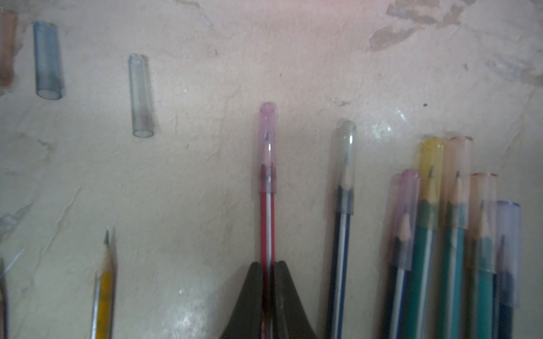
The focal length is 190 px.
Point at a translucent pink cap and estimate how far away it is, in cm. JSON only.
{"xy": [266, 130], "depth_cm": 11.0}
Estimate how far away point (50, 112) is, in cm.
11.4
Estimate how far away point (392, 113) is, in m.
0.116
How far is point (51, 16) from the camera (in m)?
0.126
